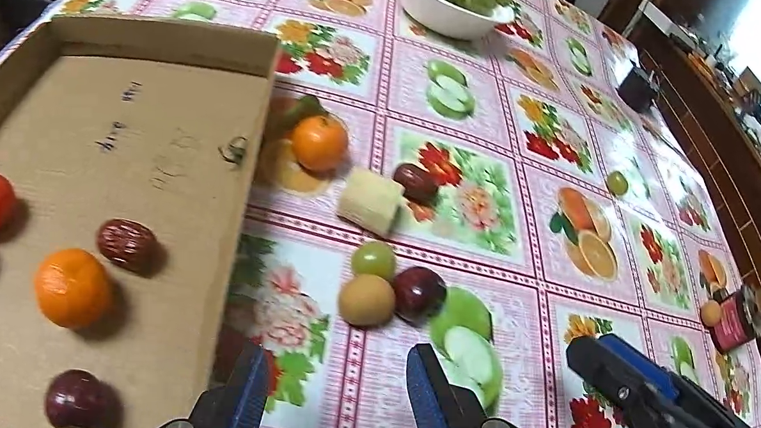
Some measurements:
[request] Splitting the image with a vertical line between the red date and the green grape near (374,257), is the green grape near (374,257) in the left or right part?
[reply] right
[request] Which side of the image centre has room free of the red date, left or right?
[reply] right
[request] To push the cardboard tray near (242,191) aside, should the gripper travel along the right or left part of the frame?
[reply] left
